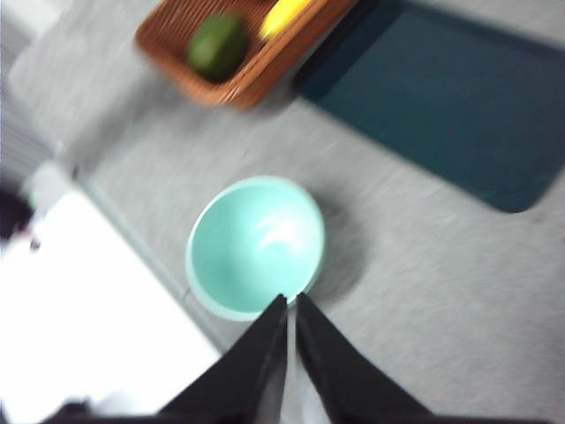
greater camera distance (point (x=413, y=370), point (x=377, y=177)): point (x=377, y=177)
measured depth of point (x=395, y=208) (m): 0.354
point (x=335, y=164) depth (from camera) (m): 0.391
